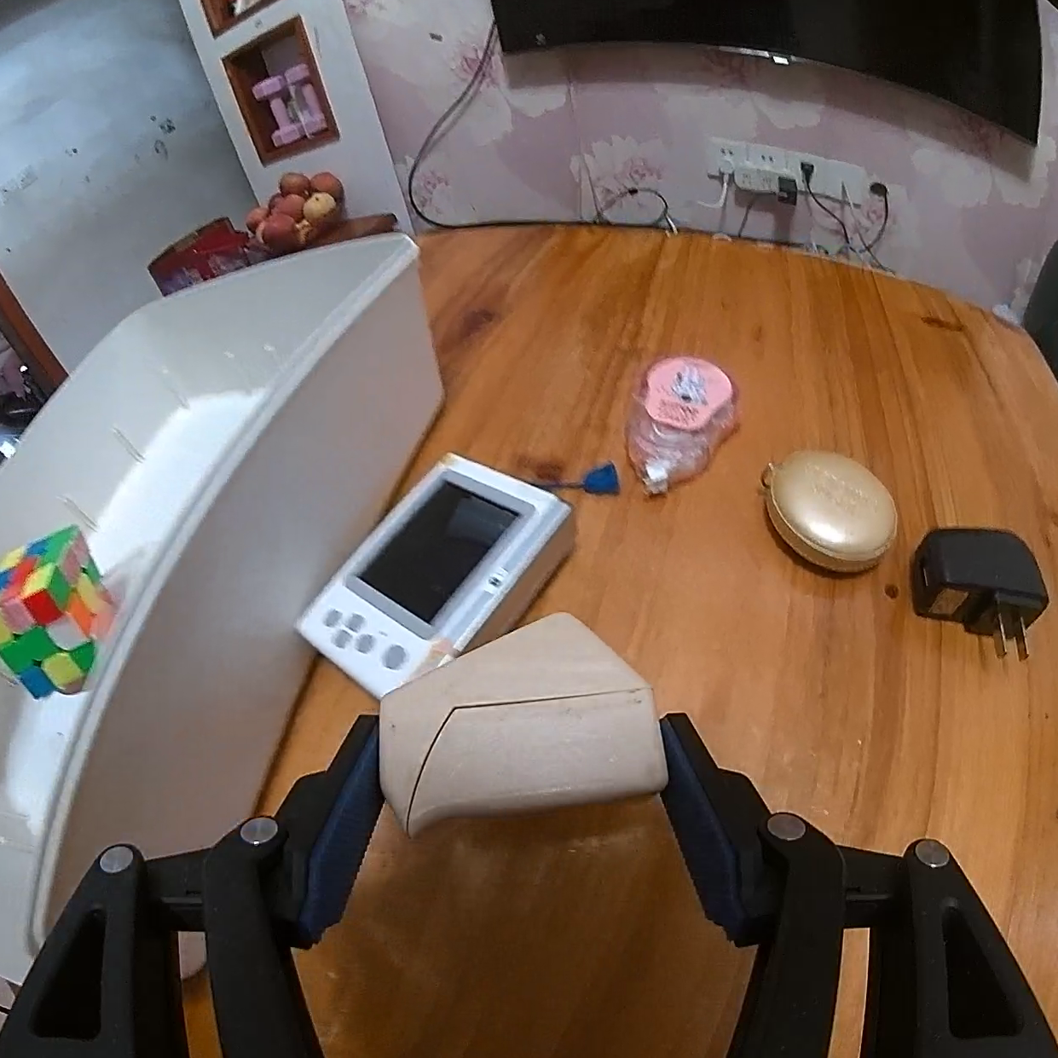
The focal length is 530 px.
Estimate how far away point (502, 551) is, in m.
0.173
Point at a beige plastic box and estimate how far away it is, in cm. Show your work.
Location: (526, 728)
Edges: (379, 743), (653, 696)
Size in pixels = √((653 − 379)² + (743 − 696)²) = 278 px
True size ≈ 5.9 cm
Distance from the camera = focal length × true size ÷ size in pixels = 530 × 5.9 ÷ 278 = 11.2 cm
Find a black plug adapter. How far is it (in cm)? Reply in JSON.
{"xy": [978, 583], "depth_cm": 13.7}
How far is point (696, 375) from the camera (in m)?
0.218
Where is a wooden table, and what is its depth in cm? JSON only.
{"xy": [773, 754], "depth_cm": 14.9}
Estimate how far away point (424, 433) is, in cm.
24.1
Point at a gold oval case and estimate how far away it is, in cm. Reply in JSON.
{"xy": [829, 511], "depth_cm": 17.2}
